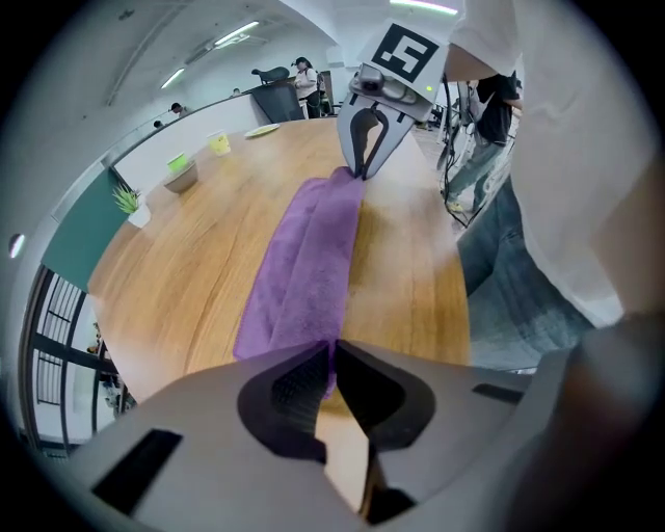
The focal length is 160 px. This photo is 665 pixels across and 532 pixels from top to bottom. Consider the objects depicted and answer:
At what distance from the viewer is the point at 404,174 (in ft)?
0.833

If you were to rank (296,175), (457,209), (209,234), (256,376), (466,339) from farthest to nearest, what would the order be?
(457,209) > (296,175) > (209,234) > (466,339) > (256,376)

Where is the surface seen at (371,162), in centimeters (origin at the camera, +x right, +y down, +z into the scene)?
(5.5, -13.9, 18.5)

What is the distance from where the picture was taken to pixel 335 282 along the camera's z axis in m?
0.140

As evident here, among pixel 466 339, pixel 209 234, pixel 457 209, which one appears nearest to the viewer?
pixel 466 339

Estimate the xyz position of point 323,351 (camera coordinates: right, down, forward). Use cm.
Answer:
(-0.5, 5.7, 9.5)

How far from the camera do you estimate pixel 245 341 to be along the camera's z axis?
0.127 m

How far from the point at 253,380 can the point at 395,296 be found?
13.1cm

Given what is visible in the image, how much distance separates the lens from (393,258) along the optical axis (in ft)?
0.535

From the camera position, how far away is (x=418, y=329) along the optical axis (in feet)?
0.406

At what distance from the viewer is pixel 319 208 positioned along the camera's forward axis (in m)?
0.192

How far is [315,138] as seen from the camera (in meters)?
0.387

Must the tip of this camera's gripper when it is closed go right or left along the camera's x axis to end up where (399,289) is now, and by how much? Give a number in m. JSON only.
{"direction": "right", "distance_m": 0.059}

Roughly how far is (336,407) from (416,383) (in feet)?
0.284

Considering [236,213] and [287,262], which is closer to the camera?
[287,262]

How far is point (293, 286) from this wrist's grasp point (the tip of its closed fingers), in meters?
0.062

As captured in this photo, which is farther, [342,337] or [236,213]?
[236,213]

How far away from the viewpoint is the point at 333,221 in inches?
6.91

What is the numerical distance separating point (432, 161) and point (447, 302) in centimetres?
270.8

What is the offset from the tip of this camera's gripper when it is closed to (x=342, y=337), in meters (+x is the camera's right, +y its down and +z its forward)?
(0.002, 0.008, 0.016)

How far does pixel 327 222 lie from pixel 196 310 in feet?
0.600

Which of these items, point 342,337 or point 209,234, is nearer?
point 342,337

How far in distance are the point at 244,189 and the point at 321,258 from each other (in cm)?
23.5

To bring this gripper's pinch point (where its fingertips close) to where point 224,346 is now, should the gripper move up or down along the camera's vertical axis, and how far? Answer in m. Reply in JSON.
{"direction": "down", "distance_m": 0.025}

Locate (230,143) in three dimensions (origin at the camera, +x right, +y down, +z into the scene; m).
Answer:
(-0.428, -0.519, 0.496)

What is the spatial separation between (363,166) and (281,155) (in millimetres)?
255

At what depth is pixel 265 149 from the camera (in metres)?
0.378
